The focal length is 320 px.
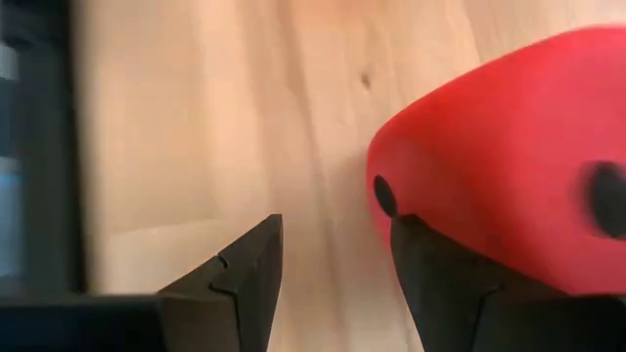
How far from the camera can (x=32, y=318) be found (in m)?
0.03

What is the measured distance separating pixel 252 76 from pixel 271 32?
0.02 metres

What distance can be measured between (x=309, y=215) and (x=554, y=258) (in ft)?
0.29

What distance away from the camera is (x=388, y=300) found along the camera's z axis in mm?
139

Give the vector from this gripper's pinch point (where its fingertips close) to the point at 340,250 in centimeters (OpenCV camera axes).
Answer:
(0.2, 1.5, 3.0)

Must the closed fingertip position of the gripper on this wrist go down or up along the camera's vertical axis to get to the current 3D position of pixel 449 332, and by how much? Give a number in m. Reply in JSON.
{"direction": "down", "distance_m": 0.018}

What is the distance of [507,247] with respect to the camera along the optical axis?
7.5 cm

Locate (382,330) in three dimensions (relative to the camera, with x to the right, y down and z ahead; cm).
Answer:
(3.1, 6.8, 13.7)

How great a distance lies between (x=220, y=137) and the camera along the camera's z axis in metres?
0.14

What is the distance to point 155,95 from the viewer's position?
0.14 metres

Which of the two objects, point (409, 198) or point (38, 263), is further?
point (38, 263)

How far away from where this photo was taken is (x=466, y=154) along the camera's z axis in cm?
8.0

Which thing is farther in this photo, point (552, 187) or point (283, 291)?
point (283, 291)

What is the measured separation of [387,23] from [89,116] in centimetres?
14.6

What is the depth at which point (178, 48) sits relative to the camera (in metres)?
0.14

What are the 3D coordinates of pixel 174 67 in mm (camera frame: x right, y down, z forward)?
(-62, -48, 143)

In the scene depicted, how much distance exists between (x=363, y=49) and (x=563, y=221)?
11.5cm

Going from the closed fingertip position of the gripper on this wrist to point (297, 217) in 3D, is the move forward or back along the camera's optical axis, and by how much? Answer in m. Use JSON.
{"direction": "forward", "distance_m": 0.030}

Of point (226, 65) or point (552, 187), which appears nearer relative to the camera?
point (552, 187)

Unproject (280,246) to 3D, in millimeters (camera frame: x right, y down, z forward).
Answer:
(-9, 22, 94)

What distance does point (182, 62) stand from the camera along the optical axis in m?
0.14

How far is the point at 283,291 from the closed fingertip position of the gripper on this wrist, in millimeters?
46

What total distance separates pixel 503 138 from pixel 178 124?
123mm

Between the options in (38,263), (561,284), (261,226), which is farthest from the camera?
(38,263)

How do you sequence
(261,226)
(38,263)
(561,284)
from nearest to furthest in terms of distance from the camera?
(561,284), (261,226), (38,263)

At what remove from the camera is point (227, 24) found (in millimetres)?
149

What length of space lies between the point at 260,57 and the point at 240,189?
2.47 inches
